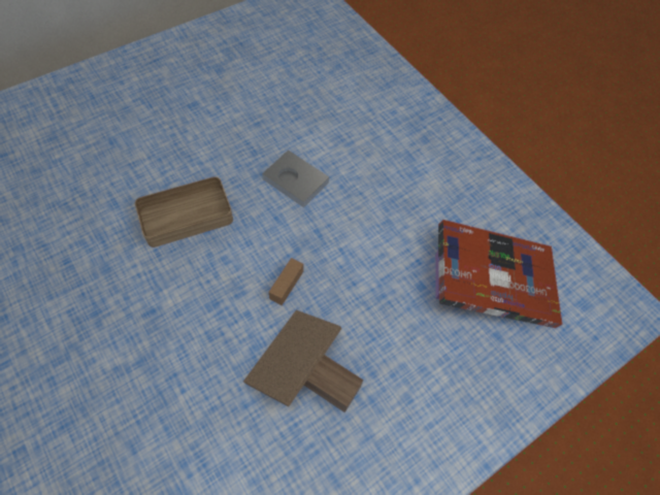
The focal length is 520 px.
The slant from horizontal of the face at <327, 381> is 0°.
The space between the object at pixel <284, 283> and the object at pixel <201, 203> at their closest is 5 in.
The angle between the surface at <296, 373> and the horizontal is 30°.
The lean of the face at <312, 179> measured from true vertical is 90°.
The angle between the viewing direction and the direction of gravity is 30°.
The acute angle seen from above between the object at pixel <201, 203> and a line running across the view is 22°.
